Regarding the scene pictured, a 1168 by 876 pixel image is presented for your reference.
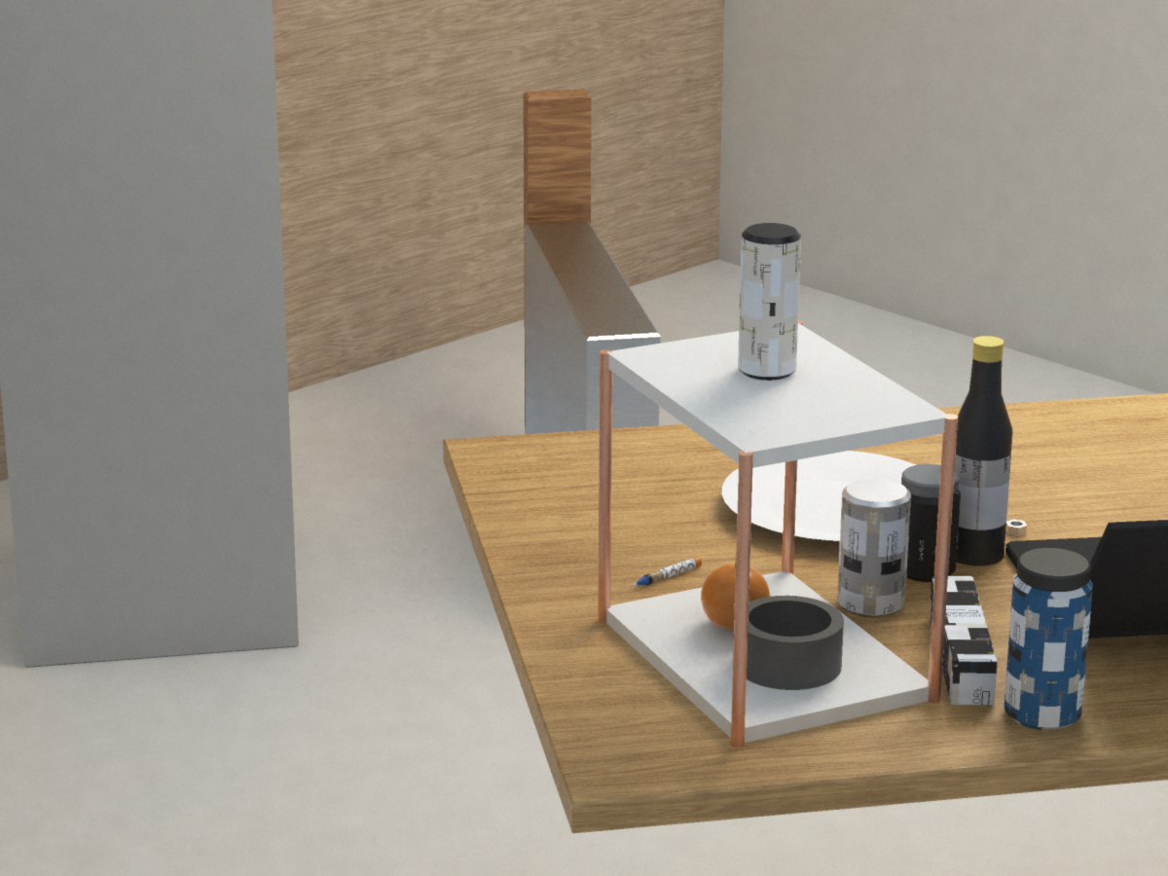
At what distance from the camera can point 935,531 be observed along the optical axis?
2563 millimetres

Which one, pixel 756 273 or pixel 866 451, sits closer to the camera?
pixel 756 273

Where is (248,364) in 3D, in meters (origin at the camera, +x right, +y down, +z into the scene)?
(-0.514, -0.113, 3.974)

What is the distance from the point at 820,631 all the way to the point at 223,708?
1.770 meters

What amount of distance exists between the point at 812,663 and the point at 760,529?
0.392m

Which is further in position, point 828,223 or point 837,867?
point 828,223

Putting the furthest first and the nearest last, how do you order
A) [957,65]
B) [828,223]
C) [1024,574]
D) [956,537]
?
[828,223]
[957,65]
[956,537]
[1024,574]

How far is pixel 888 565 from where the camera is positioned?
2491 millimetres

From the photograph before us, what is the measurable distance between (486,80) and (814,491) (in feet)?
9.008

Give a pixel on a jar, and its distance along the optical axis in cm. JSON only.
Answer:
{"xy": [1048, 638], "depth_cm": 226.3}

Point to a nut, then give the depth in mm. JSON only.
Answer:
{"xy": [1016, 528], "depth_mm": 2691}

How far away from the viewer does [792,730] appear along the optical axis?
7.537 ft

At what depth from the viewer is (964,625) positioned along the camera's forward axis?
239.6 centimetres

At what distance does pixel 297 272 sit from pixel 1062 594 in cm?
311.2

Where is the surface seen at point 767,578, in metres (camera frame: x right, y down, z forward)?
(0.181, 0.139, 2.561)

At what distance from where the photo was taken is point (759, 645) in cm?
233.5

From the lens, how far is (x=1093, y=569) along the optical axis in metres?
2.368

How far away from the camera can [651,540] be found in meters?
2.681

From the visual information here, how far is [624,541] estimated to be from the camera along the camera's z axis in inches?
105.46
